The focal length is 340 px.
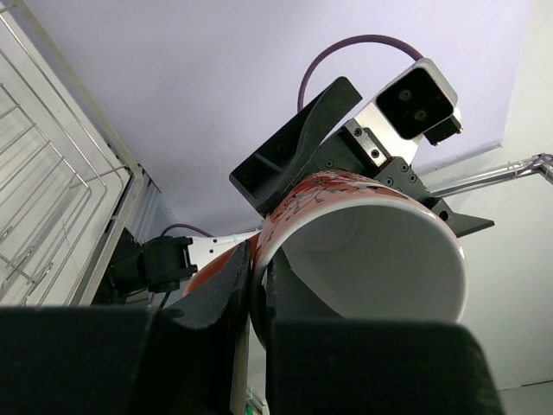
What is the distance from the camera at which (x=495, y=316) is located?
1543 millimetres

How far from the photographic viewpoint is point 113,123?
704 millimetres

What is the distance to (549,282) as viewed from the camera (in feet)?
4.589

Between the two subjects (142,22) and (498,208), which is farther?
(498,208)

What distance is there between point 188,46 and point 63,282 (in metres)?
0.451

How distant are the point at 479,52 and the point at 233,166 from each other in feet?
1.884

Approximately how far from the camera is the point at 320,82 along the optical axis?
2.280 ft

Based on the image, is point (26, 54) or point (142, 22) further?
point (142, 22)

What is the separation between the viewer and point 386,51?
2.199 feet

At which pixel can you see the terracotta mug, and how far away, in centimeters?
[371,259], 18.7 centimeters

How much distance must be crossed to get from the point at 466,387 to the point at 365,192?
10.0cm

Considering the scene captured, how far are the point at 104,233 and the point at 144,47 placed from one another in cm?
34.4

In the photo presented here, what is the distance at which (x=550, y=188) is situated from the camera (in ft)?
3.483

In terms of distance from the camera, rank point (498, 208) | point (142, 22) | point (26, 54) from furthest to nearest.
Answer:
point (498, 208), point (142, 22), point (26, 54)

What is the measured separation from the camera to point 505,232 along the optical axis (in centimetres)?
117.6

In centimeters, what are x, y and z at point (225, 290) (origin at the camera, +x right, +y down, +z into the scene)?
(-1.3, 2.2, 9.1)

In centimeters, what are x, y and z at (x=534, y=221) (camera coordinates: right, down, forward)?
(89.6, 4.1, 115.5)

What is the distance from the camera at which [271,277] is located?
10.3 cm
